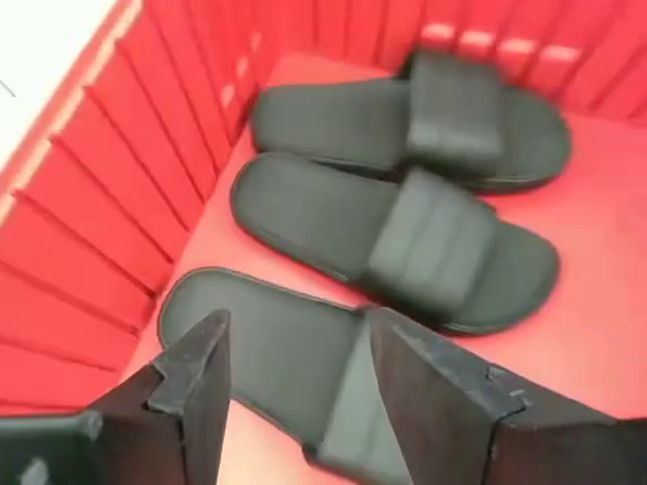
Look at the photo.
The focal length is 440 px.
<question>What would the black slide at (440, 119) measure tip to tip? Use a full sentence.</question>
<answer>In real life, the black slide at (440, 119) is about 25.2 centimeters long.</answer>
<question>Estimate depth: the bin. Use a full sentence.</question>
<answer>The distance between the lens and the bin is 24.2 centimeters.</answer>
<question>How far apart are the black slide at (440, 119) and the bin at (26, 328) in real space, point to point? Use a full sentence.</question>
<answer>The actual distance between the black slide at (440, 119) and the bin at (26, 328) is close to 31.0 centimeters.</answer>
